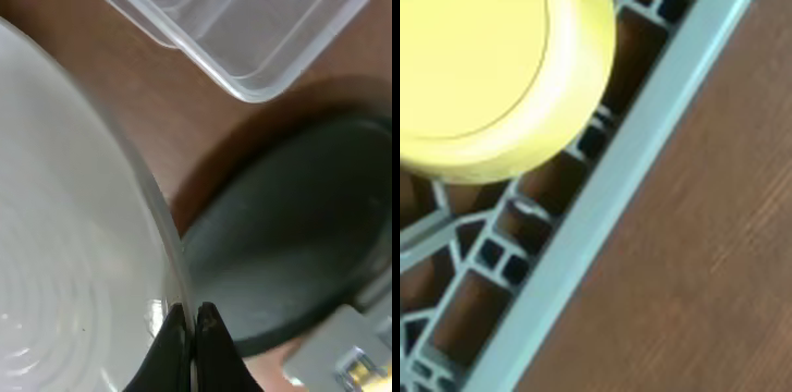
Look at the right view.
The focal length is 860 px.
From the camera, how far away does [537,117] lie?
0.982 feet

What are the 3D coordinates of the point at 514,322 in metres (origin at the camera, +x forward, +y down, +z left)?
(0.373, 0.055, 0.036)

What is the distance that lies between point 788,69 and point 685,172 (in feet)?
0.208

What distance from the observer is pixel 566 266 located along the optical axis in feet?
1.206

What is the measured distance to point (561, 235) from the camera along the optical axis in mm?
365

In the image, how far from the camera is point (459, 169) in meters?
0.316

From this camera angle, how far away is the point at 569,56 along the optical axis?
0.971ft

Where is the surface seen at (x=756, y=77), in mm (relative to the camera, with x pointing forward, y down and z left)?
(376, -52, -70)

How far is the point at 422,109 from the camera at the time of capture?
29.8 centimetres

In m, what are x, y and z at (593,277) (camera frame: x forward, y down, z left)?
(0.395, 0.037, 0.001)

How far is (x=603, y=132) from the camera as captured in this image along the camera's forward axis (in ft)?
1.216

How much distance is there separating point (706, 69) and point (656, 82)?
2.1 cm

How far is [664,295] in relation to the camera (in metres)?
0.393

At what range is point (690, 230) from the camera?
1.273 ft

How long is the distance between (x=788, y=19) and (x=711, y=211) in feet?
0.297
